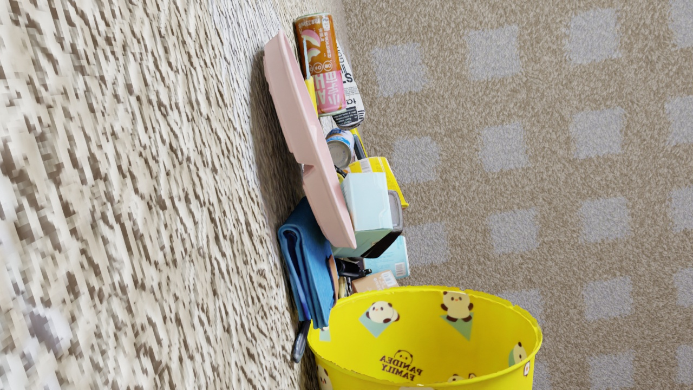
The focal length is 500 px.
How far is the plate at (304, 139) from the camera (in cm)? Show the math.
Edge pixels: (269, 41), (345, 248)
Real span ≈ 22.5 cm
Apparent span = √((345 - 269)² + (248 - 41)²) = 221 px
Distance from the camera = focal length × real span / apparent span = 500 × 22.5 / 221 = 50.9 cm
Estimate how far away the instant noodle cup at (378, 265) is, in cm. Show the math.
Edge pixels: (339, 295), (408, 255)
Real span ≈ 15.3 cm
Apparent span = √((408 - 339)² + (295 - 255)²) = 80 px
Distance from the camera = focal length × real span / apparent span = 500 × 15.3 / 80 = 95.6 cm
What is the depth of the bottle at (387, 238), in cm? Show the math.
Edge pixels: (396, 191), (366, 258)
Real span ≈ 11.4 cm
Apparent span = √((396 - 366)² + (258 - 191)²) = 73 px
Distance from the camera = focal length × real span / apparent span = 500 × 11.4 / 73 = 78.1 cm
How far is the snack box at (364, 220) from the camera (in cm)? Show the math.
Edge pixels: (358, 173), (358, 257)
Real span ≈ 11.3 cm
Apparent span = 257 - 173 = 84 px
Distance from the camera = focal length × real span / apparent span = 500 × 11.3 / 84 = 67.3 cm
